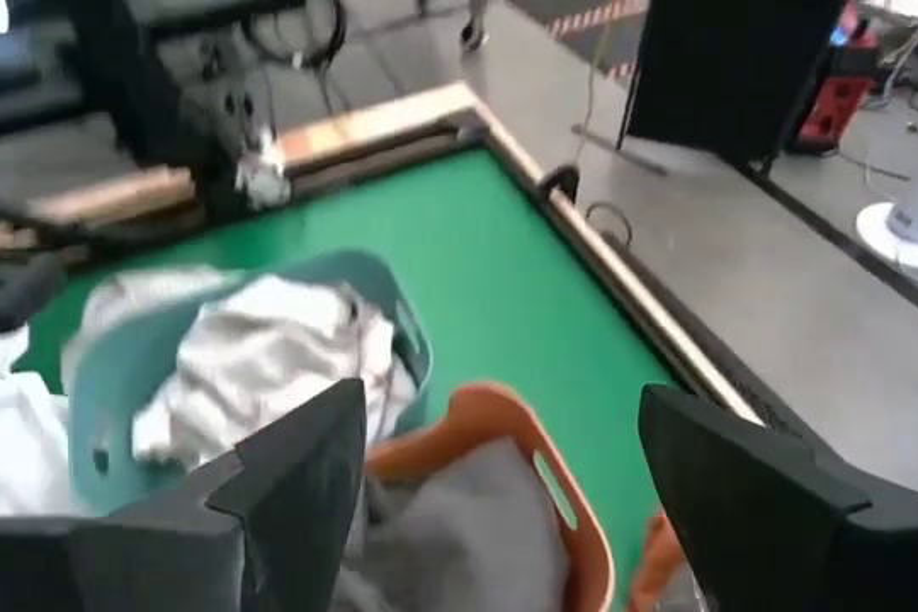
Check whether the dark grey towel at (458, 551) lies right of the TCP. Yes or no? no
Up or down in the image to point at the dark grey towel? down
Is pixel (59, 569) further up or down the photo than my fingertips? down
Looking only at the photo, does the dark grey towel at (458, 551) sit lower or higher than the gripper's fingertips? lower
